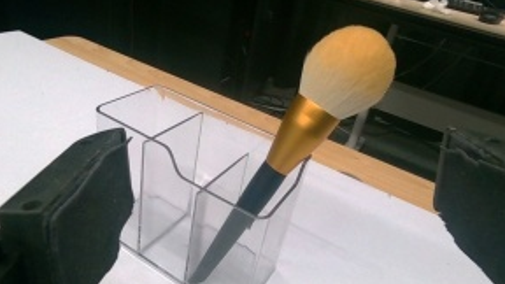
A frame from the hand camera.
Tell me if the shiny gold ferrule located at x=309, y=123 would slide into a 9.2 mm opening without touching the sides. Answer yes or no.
No.
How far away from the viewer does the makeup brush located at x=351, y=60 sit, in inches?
8.1 in.
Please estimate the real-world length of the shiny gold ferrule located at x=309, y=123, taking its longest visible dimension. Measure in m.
0.045 m.
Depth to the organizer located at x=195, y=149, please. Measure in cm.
28.0 cm.
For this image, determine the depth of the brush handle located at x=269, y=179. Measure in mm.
231 mm.
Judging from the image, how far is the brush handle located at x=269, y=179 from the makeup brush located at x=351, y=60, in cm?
8.4 cm.
